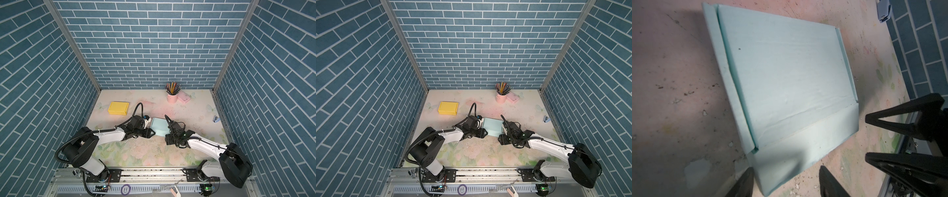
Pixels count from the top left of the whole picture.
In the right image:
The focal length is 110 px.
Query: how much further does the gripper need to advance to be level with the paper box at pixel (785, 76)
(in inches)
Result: 1.7 in
